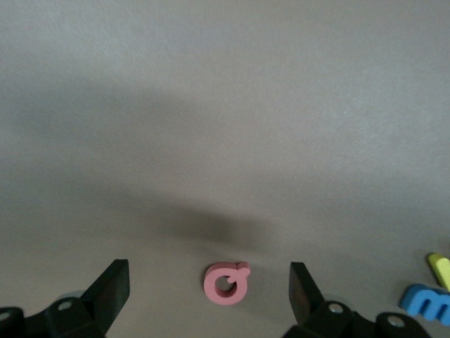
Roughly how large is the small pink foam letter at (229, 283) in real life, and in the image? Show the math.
Actual size ≈ 3.2 cm
Edges: (204, 283), (247, 283)
Apparent size = 247 − 204 = 43 px
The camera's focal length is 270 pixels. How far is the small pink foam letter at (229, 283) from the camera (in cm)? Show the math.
Distance from the camera = focal length × actual size / apparent size = 270 × 3.2 / 43 = 20.1 cm
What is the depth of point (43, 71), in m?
0.18
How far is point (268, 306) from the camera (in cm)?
21.7
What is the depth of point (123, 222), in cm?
20.3
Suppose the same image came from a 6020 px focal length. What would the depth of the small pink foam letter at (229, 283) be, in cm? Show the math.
Distance from the camera = focal length × actual size / apparent size = 6020 × 3.2 / 43 = 448.0 cm
